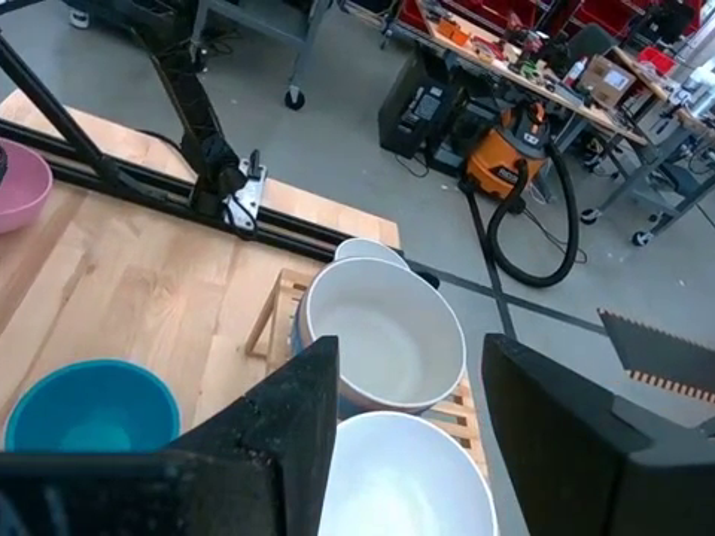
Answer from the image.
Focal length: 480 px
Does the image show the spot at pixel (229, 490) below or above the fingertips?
below
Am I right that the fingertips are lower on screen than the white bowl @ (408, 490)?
no
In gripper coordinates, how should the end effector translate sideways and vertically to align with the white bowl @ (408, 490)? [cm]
right by 2.8cm / down by 25.9cm
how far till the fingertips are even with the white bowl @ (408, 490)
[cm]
21.7cm
